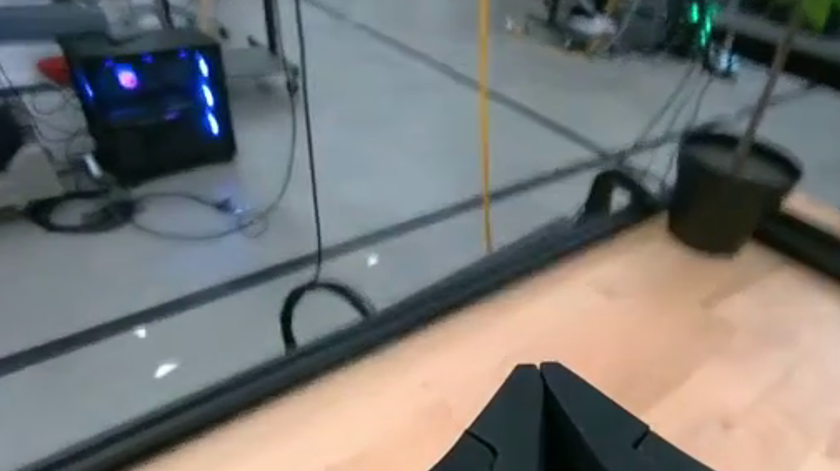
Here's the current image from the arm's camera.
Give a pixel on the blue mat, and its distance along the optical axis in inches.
I can't spot any blue mat.
For a 2.2 inches opening, is the dark pot narrow enough? Write 1 for yes and 0 for no.
0
